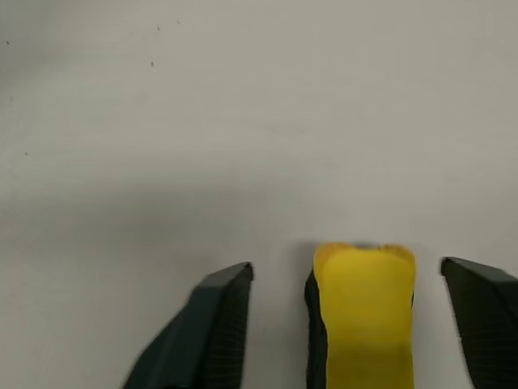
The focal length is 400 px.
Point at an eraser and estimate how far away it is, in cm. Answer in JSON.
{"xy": [363, 351], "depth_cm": 12.1}
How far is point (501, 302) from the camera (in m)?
0.074
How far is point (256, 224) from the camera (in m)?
0.156
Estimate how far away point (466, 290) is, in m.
0.092
